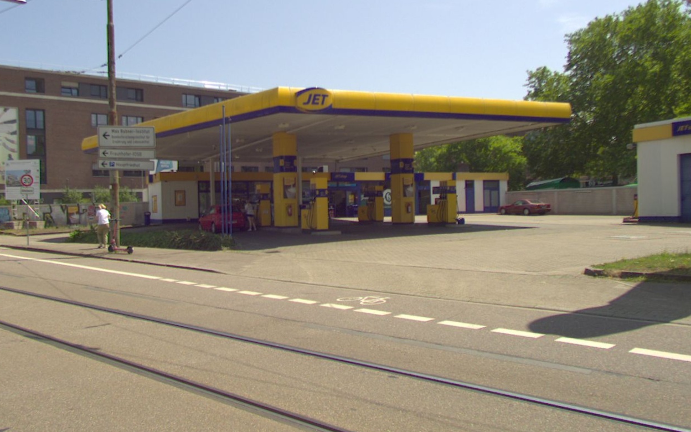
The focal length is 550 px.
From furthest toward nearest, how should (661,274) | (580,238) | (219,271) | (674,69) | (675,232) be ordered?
(674,69) > (675,232) > (580,238) > (219,271) > (661,274)

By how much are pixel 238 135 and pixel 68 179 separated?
42877 millimetres

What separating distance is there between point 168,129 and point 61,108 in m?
44.4

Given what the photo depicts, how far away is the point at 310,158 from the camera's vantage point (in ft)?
144

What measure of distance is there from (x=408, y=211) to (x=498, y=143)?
25.4m

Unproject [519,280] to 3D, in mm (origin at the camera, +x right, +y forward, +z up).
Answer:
(3120, 10668, -1146)

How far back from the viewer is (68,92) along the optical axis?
6099 cm

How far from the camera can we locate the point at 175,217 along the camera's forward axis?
1457 inches

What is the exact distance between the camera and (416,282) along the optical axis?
1067cm

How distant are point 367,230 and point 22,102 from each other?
5129cm

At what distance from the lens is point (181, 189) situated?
37.3 meters

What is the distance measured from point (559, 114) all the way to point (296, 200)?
12512 millimetres

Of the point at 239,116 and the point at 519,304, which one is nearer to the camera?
the point at 519,304

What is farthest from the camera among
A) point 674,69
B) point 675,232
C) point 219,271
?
point 674,69

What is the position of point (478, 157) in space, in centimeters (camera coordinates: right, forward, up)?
(1207, 5307, 527)

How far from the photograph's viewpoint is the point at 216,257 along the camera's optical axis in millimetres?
15940

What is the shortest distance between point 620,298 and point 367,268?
5.42 meters

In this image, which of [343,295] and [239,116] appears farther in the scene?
[239,116]

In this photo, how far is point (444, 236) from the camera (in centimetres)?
2112

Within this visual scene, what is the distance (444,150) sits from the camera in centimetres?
5478

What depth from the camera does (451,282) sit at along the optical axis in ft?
34.3

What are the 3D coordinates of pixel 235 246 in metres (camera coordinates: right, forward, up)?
(-3.74, 18.41, -1.00)

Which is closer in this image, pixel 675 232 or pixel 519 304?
pixel 519 304
